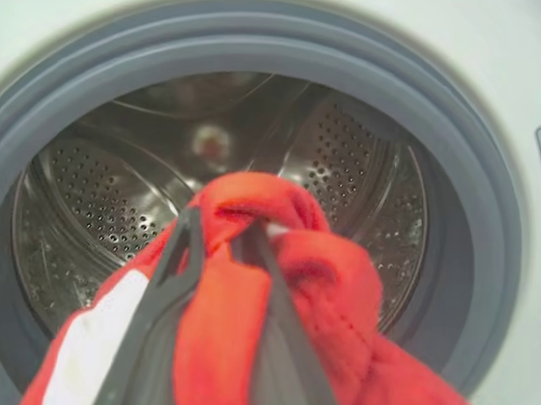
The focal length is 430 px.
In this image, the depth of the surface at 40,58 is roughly 19 centimeters.
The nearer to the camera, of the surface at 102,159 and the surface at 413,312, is the surface at 413,312.
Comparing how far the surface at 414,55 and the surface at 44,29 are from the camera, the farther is the surface at 414,55.
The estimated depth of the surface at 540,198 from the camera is 25 centimeters.
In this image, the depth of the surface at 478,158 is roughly 23 centimeters.
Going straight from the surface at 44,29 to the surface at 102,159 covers 45 centimeters.
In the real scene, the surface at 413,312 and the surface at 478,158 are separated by 15 centimeters, point to point.
